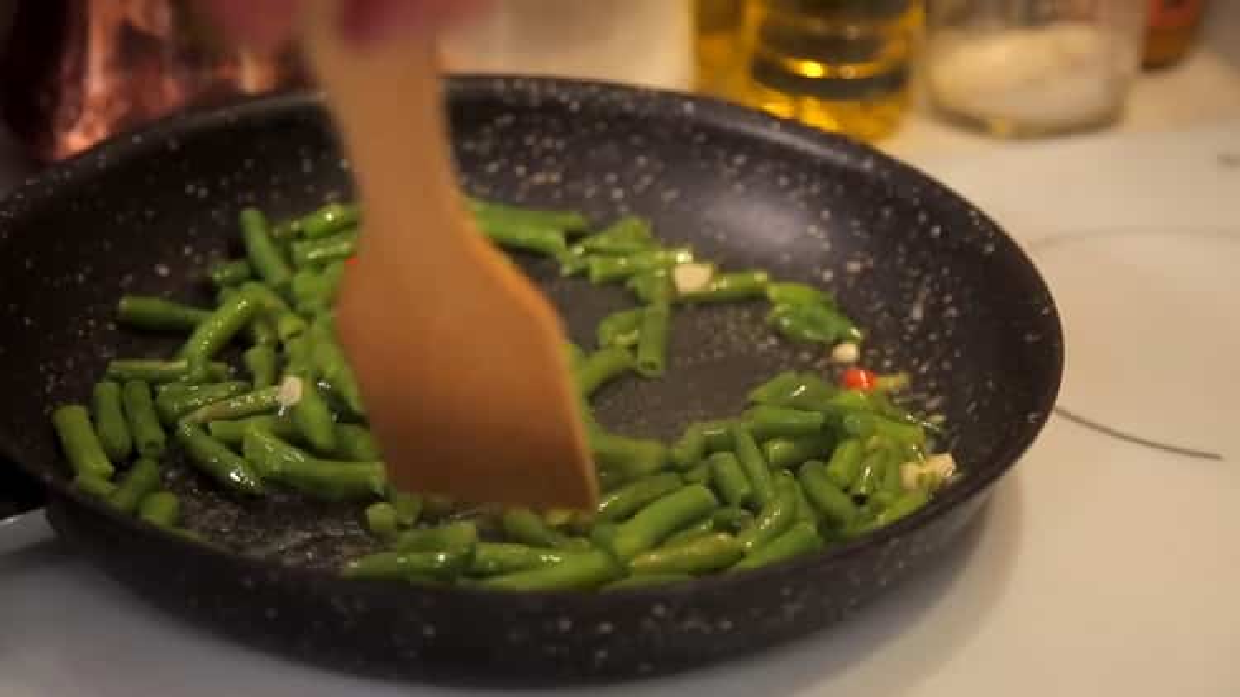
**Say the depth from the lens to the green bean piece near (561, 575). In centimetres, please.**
69.5 cm.

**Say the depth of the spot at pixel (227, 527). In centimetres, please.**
73.8 cm.

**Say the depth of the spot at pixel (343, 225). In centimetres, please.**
88.1 cm.

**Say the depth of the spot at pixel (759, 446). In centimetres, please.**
77.1 cm.

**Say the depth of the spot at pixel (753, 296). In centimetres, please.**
86.9 cm.

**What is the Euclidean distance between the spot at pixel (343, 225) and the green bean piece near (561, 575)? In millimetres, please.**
225 mm.

